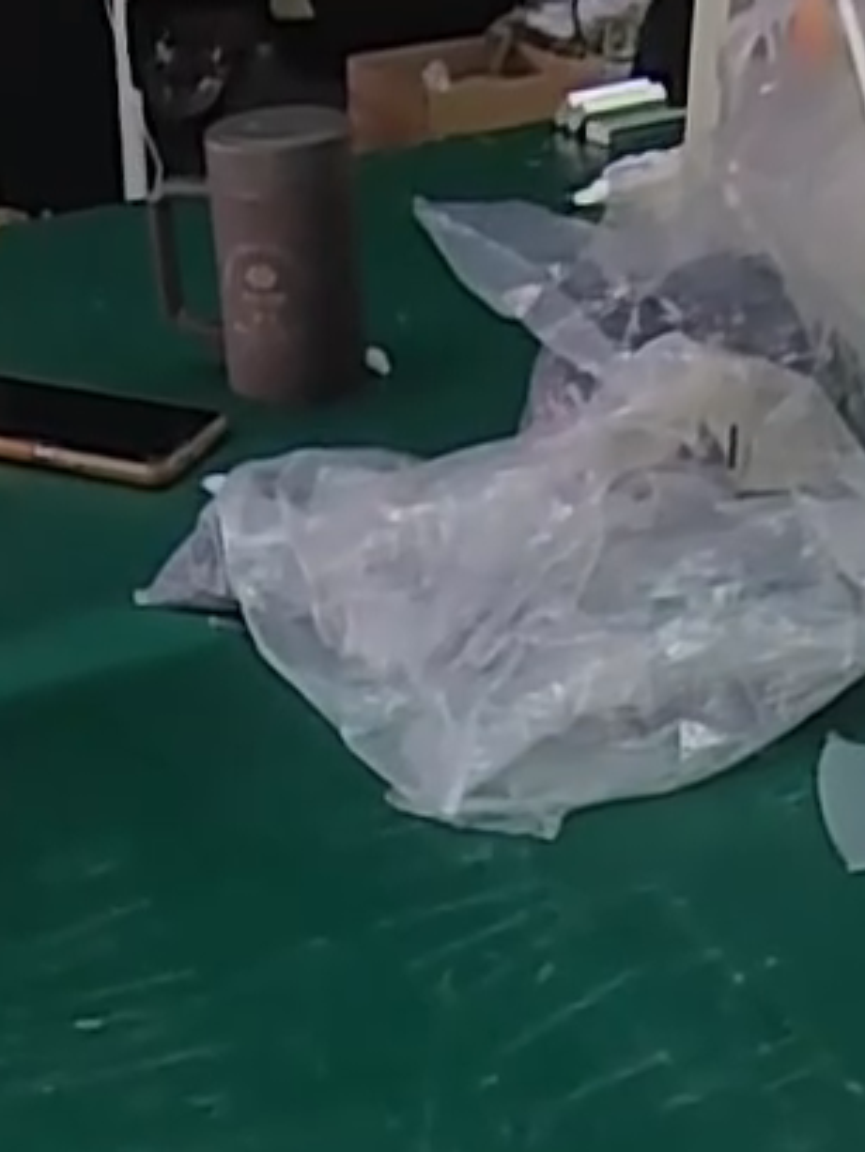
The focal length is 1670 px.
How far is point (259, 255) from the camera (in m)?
0.92
